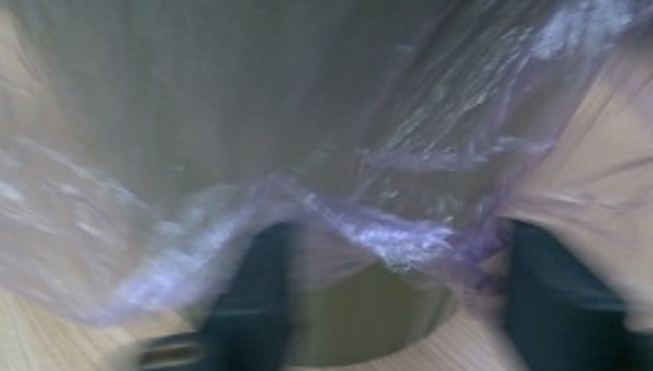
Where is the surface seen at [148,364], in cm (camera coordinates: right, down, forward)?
(-2.2, 2.2, 6.5)

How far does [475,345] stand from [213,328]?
166 mm

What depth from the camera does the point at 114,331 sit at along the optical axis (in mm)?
214

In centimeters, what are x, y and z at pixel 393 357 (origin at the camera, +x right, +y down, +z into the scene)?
(2.8, 7.0, 20.7)

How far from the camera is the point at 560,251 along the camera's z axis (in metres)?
0.086

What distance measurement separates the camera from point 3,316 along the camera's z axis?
220mm

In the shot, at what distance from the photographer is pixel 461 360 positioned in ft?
0.677

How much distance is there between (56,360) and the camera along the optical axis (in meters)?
0.206

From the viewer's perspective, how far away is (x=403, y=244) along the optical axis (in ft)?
0.353

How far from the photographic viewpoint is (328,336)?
0.627 ft

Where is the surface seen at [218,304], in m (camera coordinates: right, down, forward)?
(-0.015, 0.017, 0.075)

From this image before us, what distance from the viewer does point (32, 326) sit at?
0.217 metres

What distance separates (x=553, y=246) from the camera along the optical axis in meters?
0.087

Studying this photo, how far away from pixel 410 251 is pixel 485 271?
1.5 cm
